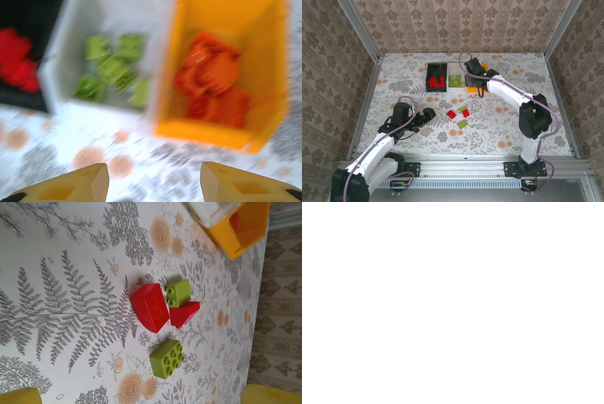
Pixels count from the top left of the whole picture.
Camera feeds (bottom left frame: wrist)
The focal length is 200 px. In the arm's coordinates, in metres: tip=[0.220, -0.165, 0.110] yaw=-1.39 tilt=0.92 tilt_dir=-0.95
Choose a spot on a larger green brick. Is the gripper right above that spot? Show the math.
Larger green brick: at (168, 358)
Where the gripper would land: (43, 357)
Offset right in the picture: about 0.144 m
Offset up in the picture: about -0.031 m
Picture right, in the arm's axes = (cos(yaw), sin(yaw)) = (cos(-1.39), sin(-1.39)) = (0.180, -0.984)
Picture up, in the arm's axes = (-sin(yaw), cos(yaw)) = (0.984, 0.180)
Move = offset right * picture right + offset up * picture up = 0.144 * (0.180, -0.984) + (-0.031) * (0.984, 0.180) = (-0.005, -0.147) m
New position = tip + move = (0.220, -0.165) + (-0.005, -0.147) = (0.215, -0.312) m
Distance to move = sqrt((-0.005)^2 + (-0.147)^2) = 0.147 m
Lined up (within 0.02 m)? 0.147 >= 0.02, so no
